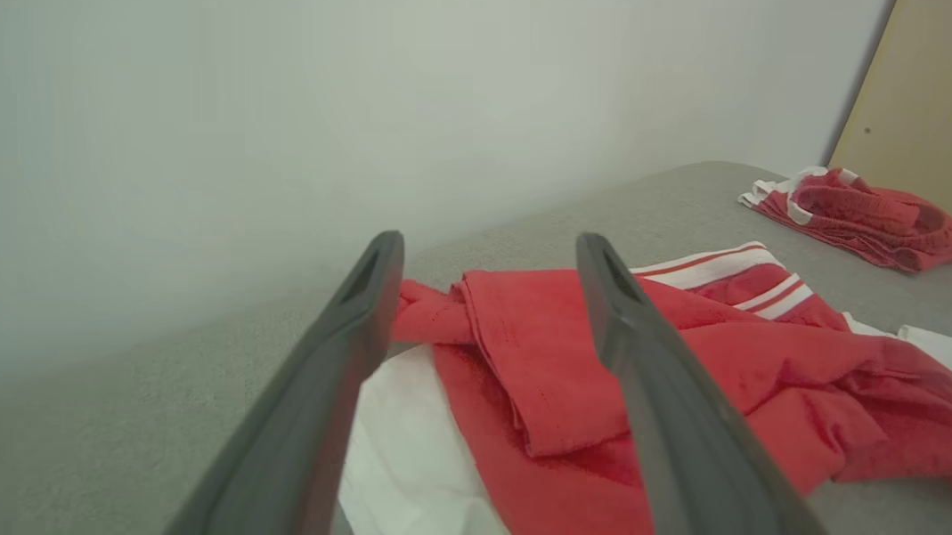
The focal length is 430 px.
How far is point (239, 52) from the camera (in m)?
0.36
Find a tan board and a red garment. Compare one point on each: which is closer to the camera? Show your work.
Tan board: at (941, 137), depth ≈ 85.0 cm
Red garment: at (878, 222), depth ≈ 34.2 cm
Depths: 34.2 < 85.0
Closer to the camera: red garment
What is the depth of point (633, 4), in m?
0.56
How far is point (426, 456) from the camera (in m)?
0.20
